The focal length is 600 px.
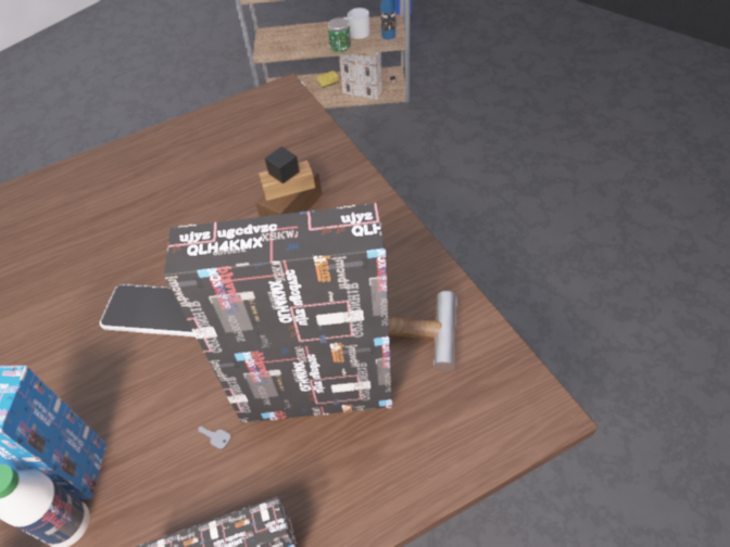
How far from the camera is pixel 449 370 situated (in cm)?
77.4

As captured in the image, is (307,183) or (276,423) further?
(307,183)

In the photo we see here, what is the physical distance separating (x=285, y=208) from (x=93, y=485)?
18.04 inches

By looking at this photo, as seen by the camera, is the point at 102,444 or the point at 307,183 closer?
the point at 102,444

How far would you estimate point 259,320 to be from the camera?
22.48 inches

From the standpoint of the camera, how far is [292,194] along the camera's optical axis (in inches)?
36.25

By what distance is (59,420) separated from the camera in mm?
632

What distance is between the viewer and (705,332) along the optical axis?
184.4 cm

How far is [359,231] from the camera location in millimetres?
520

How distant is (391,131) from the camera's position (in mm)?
2499

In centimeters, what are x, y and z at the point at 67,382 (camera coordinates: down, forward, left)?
(15.0, 79.5, 40.8)

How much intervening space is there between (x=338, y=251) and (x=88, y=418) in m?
0.47

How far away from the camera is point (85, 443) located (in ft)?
2.25

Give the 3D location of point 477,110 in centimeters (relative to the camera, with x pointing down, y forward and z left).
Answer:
(-69.2, 255.1, -47.4)

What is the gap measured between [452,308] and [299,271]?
0.34 meters

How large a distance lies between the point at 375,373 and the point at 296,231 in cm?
22.7

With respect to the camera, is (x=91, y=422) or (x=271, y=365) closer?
(x=271, y=365)

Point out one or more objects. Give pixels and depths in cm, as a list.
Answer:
- box (20,427): 56.4 cm
- phone (145,312): 85.1 cm
- block (290,186): 90.7 cm
